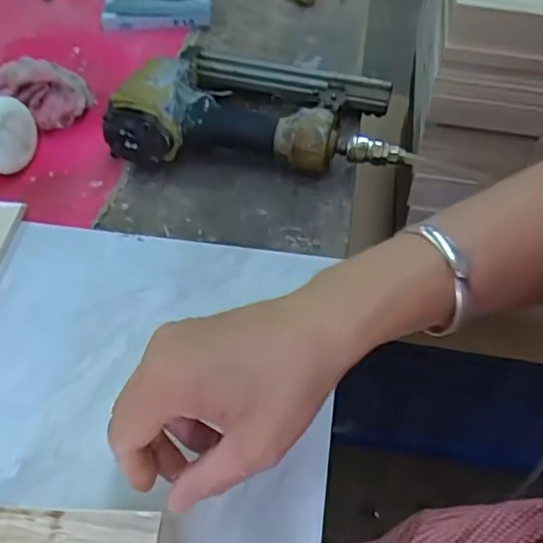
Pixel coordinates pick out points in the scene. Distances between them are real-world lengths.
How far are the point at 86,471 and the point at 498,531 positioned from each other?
26.9cm

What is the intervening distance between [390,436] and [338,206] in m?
0.615

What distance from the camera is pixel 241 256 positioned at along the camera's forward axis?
1.470 feet

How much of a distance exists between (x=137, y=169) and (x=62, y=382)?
21.6 centimetres

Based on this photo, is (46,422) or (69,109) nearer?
(46,422)

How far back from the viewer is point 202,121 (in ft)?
1.633

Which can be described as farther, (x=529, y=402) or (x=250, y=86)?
(x=529, y=402)

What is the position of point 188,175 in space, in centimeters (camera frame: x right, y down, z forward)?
(-7.4, -8.6, 51.3)

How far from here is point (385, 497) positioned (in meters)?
1.004

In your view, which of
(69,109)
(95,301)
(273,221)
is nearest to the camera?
(95,301)

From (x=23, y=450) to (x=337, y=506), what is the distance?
76.8 cm

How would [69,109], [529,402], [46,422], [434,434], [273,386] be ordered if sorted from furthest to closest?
[434,434] > [529,402] > [69,109] > [46,422] > [273,386]

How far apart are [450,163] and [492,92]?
8.7 centimetres

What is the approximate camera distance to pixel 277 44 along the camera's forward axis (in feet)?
2.132

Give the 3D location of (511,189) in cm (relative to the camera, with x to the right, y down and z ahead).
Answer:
(12.9, -4.4, 30.7)

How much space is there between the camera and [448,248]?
28.8 cm

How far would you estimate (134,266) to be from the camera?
1.431 feet

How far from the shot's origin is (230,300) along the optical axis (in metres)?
0.424

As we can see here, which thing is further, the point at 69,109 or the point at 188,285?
the point at 69,109

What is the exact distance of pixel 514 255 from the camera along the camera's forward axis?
11.38 inches

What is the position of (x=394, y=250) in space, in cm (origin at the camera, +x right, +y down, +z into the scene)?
(6.2, -1.1, 29.1)

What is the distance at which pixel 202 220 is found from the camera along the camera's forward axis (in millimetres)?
488

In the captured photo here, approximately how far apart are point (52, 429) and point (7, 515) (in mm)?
91
